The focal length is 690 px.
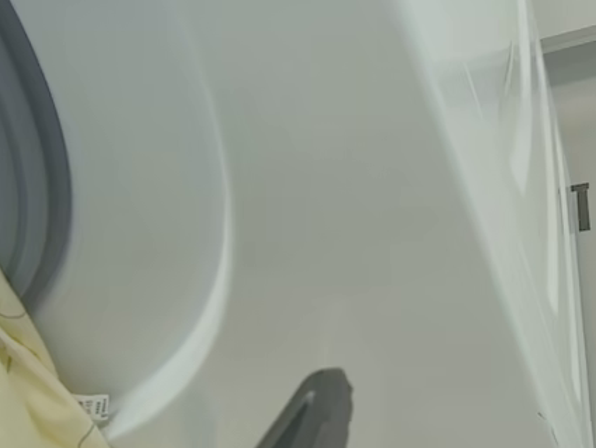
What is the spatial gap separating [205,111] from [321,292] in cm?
8.4

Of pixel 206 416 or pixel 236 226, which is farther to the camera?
pixel 206 416

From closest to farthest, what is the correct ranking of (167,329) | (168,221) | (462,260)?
(462,260) < (168,221) < (167,329)

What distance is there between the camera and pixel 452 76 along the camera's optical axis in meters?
0.234

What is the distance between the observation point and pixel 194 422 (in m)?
0.364

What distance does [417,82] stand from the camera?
8.43 inches

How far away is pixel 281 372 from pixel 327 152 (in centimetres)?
12.7

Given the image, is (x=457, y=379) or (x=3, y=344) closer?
(x=457, y=379)

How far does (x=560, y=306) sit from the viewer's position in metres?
0.401

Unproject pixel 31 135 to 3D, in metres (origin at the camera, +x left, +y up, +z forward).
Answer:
(0.094, 0.031, 0.287)

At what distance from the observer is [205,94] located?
23.7 centimetres

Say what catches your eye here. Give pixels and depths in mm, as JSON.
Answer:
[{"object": "washing machine", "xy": [377, 214], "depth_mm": 251}]

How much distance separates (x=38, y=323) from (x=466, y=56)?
0.794 feet

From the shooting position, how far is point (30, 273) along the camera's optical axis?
34.0 centimetres

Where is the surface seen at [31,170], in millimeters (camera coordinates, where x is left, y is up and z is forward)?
(98, 19, 298)

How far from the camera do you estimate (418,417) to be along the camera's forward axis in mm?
329

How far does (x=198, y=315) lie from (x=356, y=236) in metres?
0.103

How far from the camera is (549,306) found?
0.350 metres
